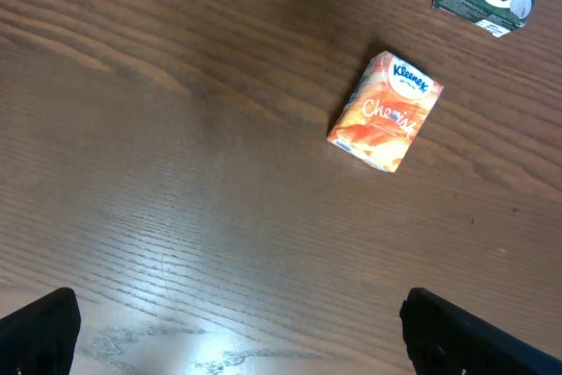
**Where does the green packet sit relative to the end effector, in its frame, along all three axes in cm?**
Right: 19.5 cm; up: 7.8 cm; forward: 20.8 cm

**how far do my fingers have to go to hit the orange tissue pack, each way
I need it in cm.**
Right: 11.4 cm; up: 2.6 cm; forward: 17.5 cm

